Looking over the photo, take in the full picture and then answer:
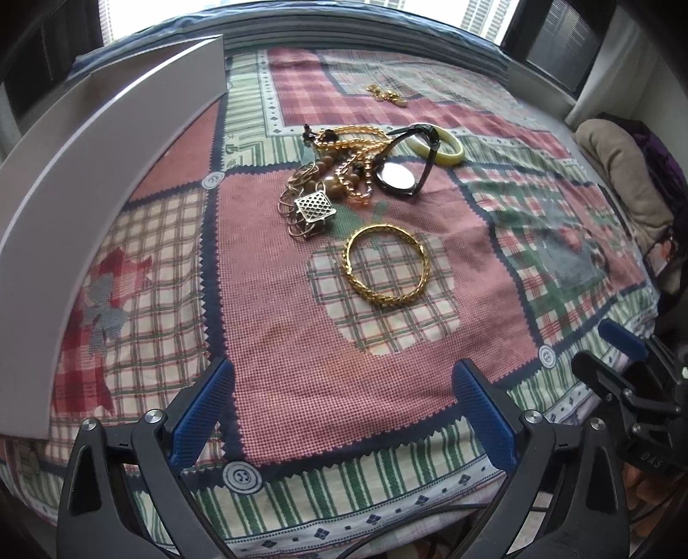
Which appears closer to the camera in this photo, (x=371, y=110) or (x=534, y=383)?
(x=534, y=383)

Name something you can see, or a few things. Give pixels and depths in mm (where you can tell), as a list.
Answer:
- quilt (301,344): 161 mm
- pale green bangle (451,159)
- black watch (398,172): 232 mm

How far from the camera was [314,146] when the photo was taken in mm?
239

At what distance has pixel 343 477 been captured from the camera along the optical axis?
0.411ft

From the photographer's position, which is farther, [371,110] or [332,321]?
[371,110]

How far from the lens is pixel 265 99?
28.6 centimetres

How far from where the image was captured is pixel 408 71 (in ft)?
1.302

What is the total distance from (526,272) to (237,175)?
289mm

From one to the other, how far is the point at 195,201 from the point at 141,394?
162 mm

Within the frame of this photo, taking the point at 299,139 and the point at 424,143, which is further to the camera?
the point at 424,143

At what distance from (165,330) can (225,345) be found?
0.047 metres

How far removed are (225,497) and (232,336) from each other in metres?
0.103

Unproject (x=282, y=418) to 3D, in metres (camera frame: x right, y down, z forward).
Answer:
(-0.033, 0.075, 0.134)

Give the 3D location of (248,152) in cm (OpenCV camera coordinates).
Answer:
(-9.3, -13.2, 23.1)

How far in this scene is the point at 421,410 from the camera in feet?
0.478

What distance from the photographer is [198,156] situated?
22.4 centimetres

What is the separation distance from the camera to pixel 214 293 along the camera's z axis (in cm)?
16.6

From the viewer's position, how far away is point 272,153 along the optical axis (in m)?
0.235
